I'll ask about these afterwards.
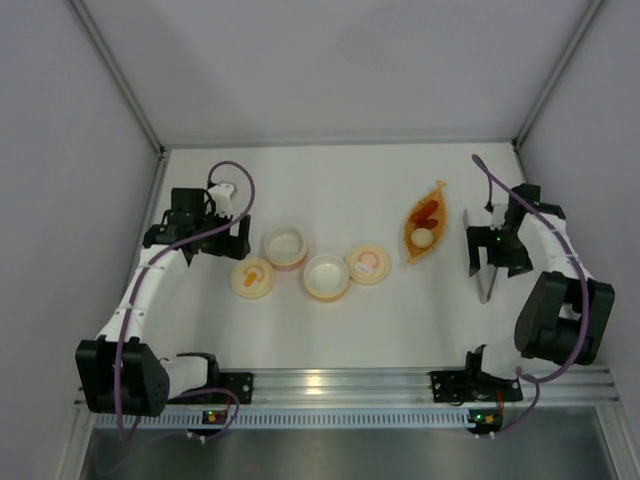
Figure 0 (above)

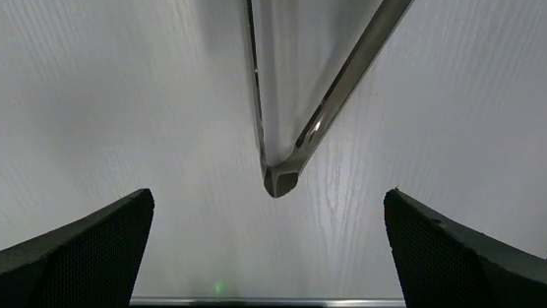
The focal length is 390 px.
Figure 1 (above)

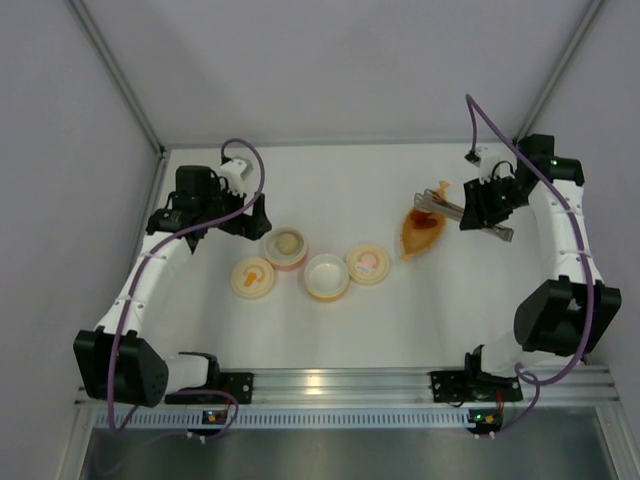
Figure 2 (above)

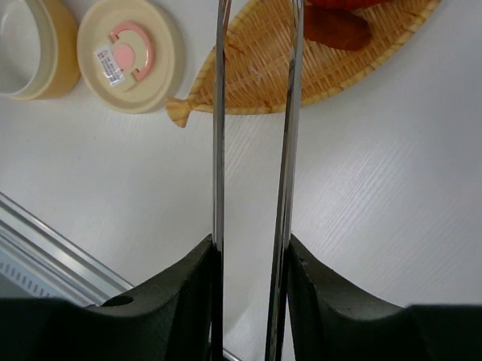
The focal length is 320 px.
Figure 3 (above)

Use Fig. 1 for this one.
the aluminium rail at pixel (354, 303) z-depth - 0.325 metres.
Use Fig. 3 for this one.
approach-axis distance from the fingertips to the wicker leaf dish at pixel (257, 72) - 0.200 metres.
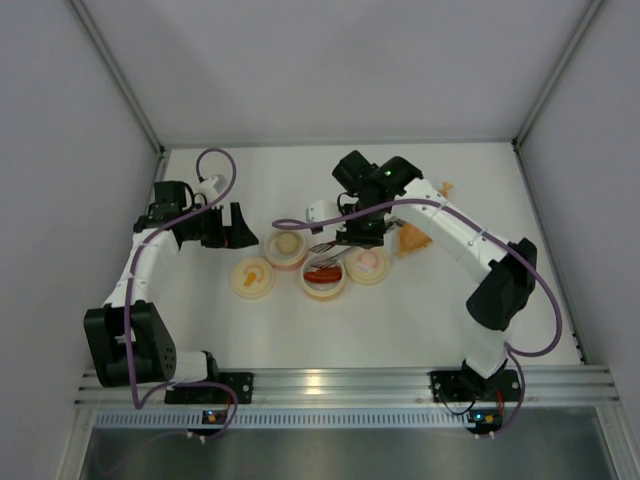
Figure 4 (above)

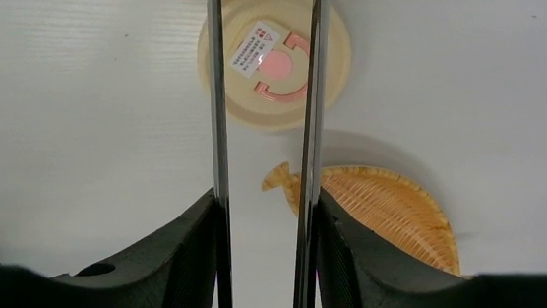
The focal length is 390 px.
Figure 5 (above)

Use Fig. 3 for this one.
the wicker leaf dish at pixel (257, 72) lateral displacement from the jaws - Right 0.005 metres.
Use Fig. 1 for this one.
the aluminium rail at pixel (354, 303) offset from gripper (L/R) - Right 0.071 metres.
